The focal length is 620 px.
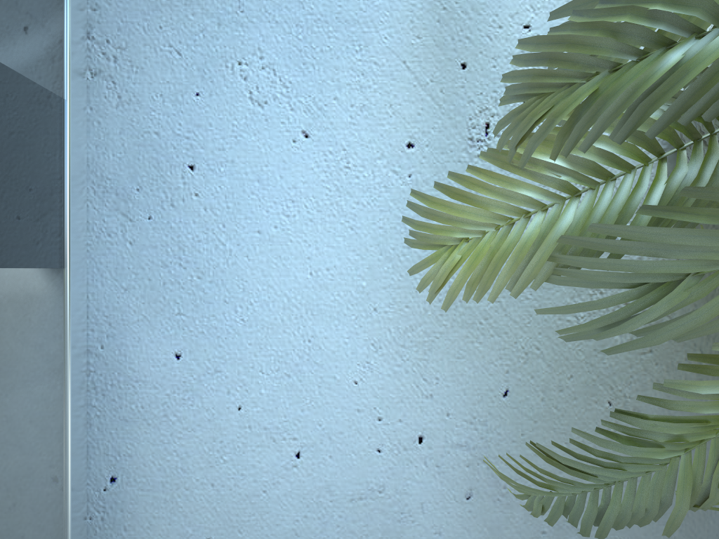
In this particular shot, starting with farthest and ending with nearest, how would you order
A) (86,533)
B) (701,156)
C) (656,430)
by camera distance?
(86,533)
(656,430)
(701,156)

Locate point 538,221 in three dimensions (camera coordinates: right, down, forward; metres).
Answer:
(0.17, -0.04, 0.58)

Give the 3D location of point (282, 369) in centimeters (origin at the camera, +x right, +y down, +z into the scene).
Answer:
(-12, 16, 98)

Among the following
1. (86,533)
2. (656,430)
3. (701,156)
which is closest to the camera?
(701,156)

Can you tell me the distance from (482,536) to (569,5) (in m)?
0.78

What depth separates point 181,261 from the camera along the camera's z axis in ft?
3.21

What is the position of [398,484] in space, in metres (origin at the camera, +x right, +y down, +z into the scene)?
(0.06, 0.34, 0.98)

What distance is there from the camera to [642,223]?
1.72 ft

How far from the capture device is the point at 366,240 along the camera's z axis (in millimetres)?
979

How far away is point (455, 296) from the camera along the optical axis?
0.65m

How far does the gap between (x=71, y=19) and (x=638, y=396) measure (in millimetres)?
910

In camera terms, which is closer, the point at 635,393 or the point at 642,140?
the point at 642,140

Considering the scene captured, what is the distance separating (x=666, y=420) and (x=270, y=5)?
2.65 feet

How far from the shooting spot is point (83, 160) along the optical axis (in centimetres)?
96

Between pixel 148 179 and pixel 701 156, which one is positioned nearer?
pixel 701 156

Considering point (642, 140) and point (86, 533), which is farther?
point (86, 533)

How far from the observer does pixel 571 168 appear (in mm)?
547

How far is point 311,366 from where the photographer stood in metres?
0.98

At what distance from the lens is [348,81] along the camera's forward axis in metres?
0.98

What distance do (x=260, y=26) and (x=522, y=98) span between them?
24.0 inches

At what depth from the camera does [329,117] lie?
979 mm

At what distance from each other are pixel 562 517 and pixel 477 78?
70 cm

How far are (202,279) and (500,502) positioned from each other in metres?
0.59
